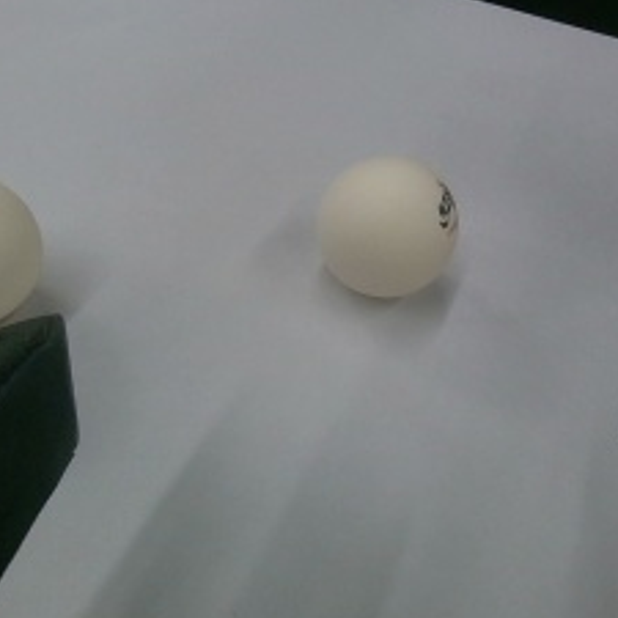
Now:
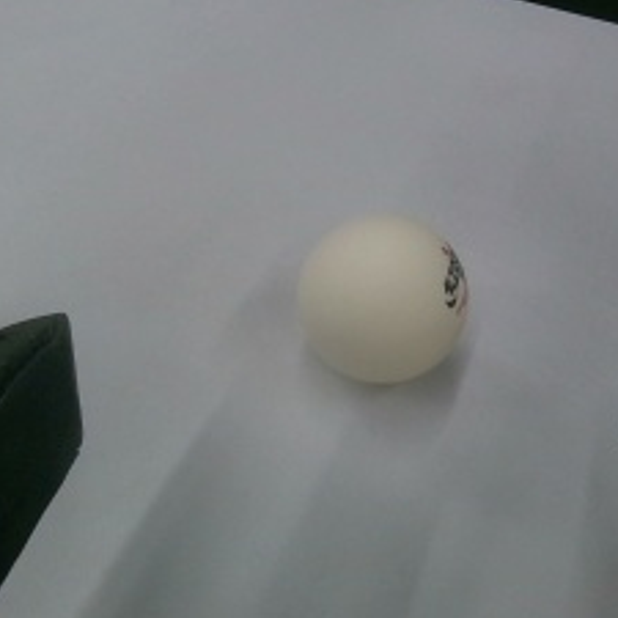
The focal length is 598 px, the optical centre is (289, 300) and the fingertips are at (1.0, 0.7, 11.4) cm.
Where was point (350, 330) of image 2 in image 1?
[360, 246]
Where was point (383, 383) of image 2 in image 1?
[385, 297]
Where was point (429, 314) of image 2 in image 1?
[426, 234]
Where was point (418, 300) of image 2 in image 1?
[417, 223]
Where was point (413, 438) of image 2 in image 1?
[410, 344]
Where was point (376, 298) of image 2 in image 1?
[383, 217]
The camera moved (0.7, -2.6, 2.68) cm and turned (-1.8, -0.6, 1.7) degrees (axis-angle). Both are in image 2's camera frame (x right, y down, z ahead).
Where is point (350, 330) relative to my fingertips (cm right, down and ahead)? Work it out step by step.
Same point in image 1: (360, 246)
Lens distortion: small
Corrected for the turn = (360, 246) rotated by (1.8, 0.6, -1.7) degrees = (365, 225)
Shift in y = 225 - 330 = -105 px
Pixels from centre = 225 - 300 = -75 px
Depth = (focal length * move down - pixels from centre * move ahead) / shift = (598 * (-2.6) - (-75) * 2.68) / (-105) = (-1554.8 - (-201)) / (-105) = -1353.8 / (-105) = 12.9 cm
Right of the camera = (x - centre x) * depth / focal length = (350 - 289) * 12.9 / 598 = 1.3 cm
Down from the camera = (y - centre y) * depth / focal length = (330 - 300) * 12.9 / 598 = 0.6 cm
From the fingertips = (right, down, depth) - fingertips = (1.3, 0.6, 12.9) - (1.0, 0.7, 11.4) = (0.3, -0.1, 1.5) cm
Between the fingers? maybe
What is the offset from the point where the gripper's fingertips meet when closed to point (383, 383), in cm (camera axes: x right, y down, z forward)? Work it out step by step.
Same point in image 1: (385, 297)
Lens distortion: small
Corrected for the turn = (385, 297) rotated by (1.8, 0.6, -1.7) degrees = (391, 275)
Shift in y = 275 - 383 = -108 px
Pixels from centre = 275 - 300 = -25 px
Depth = (focal length * move down - pixels from centre * move ahead) / shift = (598 * (-2.6) - (-25) * 2.68) / (-108) = (-1554.8 - (-67)) / (-108) = -1487.8 / (-108) = 13.8 cm
Right of the camera = (x - centre x) * depth / focal length = (383 - 289) * 13.8 / 598 = 2.2 cm
Down from the camera = (y - centre y) * depth / focal length = (383 - 300) * 13.8 / 598 = 1.9 cm
From the fingertips = (right, down, depth) - fingertips = (2.2, 1.9, 13.8) - (1.0, 0.7, 11.4) = (1.2, 1.2, 2.4) cm
Between the fingers? no
